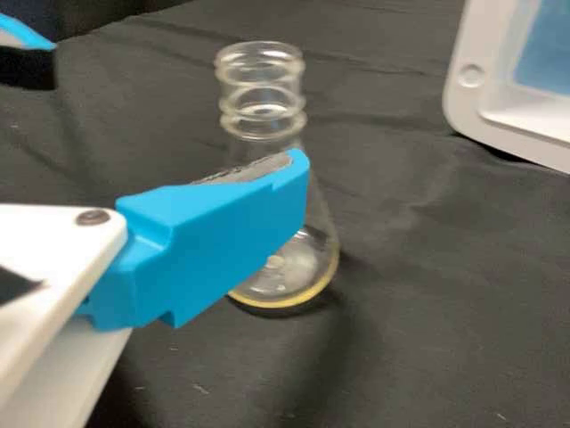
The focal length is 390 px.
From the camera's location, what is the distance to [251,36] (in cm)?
59.3

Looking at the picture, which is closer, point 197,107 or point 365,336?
point 365,336

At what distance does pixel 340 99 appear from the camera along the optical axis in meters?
0.425

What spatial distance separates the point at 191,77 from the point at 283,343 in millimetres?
384

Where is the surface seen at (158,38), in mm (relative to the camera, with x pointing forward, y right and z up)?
(594, -186, 267)

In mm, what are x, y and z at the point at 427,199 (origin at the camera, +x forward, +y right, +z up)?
(291, 109, 11)

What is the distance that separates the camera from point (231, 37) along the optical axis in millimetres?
596

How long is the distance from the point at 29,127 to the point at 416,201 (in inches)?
15.09

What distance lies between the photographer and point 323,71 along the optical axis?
485 millimetres

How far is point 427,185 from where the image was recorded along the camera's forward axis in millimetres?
303

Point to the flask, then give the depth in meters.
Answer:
(263, 117), 0.156 meters

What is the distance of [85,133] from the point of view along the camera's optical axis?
38.9cm

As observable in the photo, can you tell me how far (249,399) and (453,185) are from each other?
21.7 centimetres

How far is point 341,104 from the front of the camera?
41.6cm

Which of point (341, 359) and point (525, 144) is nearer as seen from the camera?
point (341, 359)

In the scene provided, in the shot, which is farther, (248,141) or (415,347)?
(415,347)

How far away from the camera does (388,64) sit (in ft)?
1.622

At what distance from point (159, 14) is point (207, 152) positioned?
472 millimetres
